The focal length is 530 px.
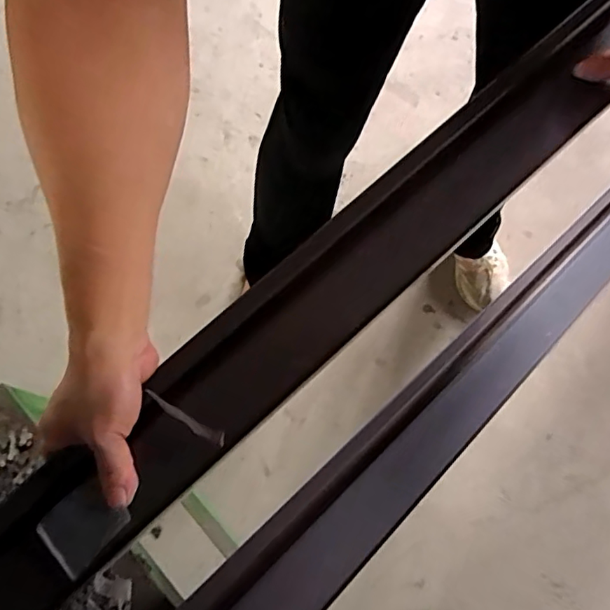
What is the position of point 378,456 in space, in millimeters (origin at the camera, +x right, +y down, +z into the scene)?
(77, 158, 548)

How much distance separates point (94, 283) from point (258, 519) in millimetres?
836

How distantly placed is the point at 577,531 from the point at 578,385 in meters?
0.30

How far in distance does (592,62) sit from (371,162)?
0.90 m

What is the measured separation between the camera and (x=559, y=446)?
3.679ft

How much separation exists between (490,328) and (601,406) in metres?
0.65

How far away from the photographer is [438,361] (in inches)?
24.76

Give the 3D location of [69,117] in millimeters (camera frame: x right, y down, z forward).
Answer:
(-137, -109, 316)

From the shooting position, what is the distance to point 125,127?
0.33 m

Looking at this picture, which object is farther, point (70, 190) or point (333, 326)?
point (333, 326)

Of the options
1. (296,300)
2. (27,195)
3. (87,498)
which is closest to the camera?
(87,498)

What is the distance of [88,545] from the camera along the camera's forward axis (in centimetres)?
40.1

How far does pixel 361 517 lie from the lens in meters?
0.52

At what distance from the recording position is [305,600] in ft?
1.52

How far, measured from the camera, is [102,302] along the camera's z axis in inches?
14.72

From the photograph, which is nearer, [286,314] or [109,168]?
[109,168]

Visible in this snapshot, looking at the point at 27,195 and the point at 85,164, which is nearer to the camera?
the point at 85,164

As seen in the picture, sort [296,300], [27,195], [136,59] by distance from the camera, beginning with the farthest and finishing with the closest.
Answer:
[27,195], [296,300], [136,59]

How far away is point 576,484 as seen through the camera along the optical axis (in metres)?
1.08

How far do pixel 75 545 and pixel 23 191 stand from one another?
1.11m

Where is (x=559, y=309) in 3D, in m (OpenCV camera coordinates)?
(0.333, 0.006, 0.693)

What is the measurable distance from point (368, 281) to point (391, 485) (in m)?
0.22

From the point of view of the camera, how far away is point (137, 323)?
15.95 inches
